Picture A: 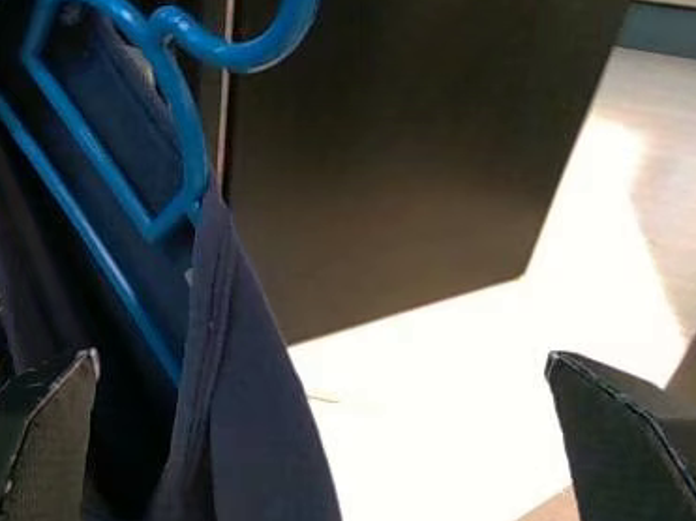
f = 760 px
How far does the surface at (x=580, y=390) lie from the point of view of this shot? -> 4.2 inches
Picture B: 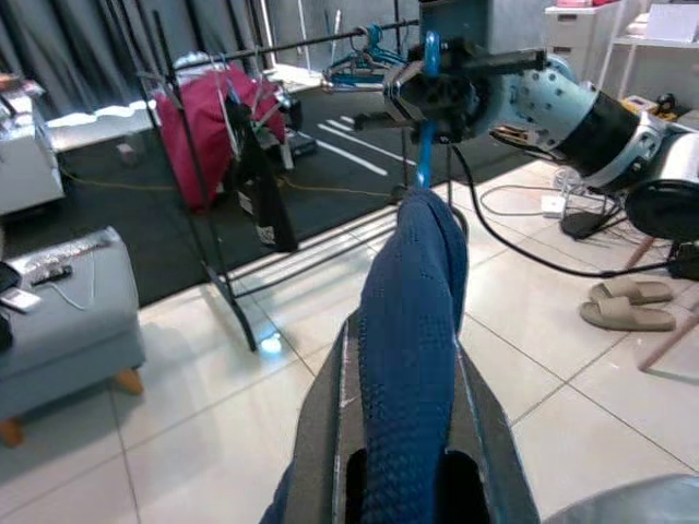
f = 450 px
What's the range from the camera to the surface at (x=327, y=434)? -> 2.7 inches
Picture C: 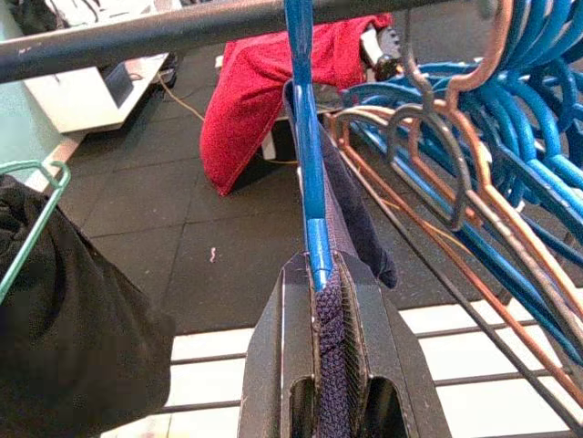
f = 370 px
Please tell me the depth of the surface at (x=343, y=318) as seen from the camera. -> 3.2 inches
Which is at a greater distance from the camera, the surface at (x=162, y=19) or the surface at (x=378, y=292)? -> The surface at (x=162, y=19)
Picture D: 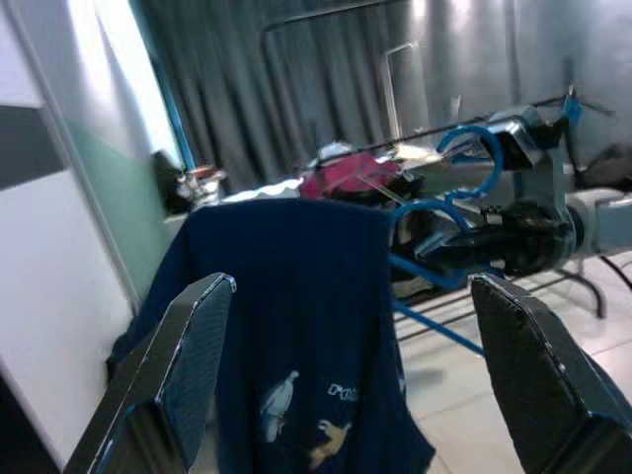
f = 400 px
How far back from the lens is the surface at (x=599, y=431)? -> 2.5 inches
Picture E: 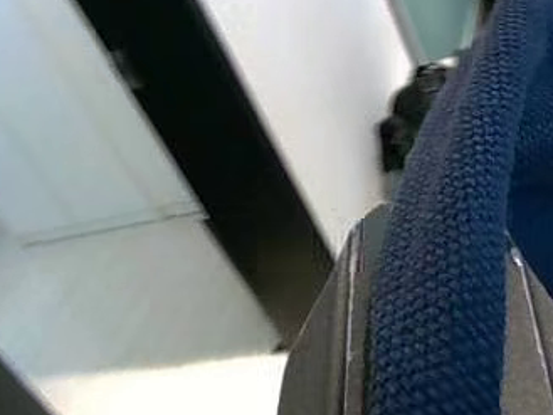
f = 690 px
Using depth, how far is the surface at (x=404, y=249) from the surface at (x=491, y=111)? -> 0.9 inches
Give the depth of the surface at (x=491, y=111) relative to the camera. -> 3.2 inches
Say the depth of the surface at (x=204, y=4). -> 36.8 inches
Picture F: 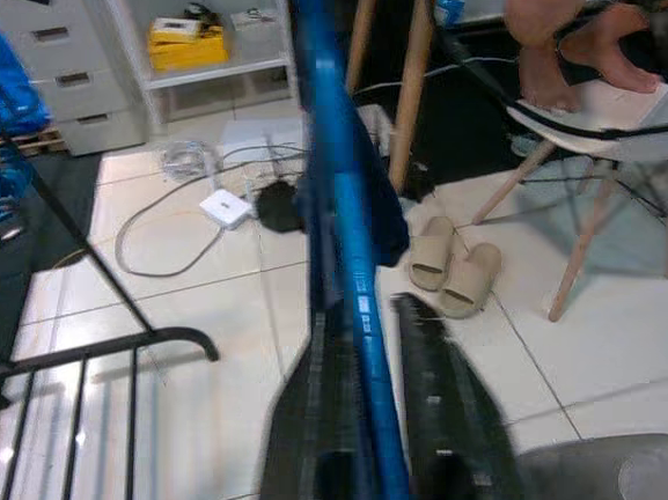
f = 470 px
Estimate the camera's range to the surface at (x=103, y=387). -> 41.3 inches
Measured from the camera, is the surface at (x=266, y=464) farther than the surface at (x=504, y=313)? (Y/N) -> N
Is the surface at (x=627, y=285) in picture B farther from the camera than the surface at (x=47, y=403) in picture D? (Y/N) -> Y
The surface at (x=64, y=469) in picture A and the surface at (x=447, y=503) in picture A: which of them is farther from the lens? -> The surface at (x=447, y=503) in picture A
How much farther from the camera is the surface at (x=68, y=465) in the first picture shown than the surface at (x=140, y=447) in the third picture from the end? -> 1.0 inches
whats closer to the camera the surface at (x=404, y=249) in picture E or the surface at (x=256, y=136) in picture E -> The surface at (x=404, y=249) in picture E
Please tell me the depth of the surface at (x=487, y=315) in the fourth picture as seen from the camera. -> 3.9 inches
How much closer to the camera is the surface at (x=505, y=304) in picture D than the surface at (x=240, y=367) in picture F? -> 38.5 inches
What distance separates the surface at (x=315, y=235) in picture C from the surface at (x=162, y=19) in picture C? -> 5.9 inches
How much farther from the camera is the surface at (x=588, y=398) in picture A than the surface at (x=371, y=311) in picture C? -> 1.0 inches
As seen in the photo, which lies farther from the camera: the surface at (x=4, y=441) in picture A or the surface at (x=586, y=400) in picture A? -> The surface at (x=586, y=400) in picture A
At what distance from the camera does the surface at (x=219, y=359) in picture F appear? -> 42.6 inches
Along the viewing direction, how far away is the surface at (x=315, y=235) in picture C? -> 4.1 inches
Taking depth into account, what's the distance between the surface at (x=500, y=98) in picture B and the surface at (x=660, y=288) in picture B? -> 55.1 inches
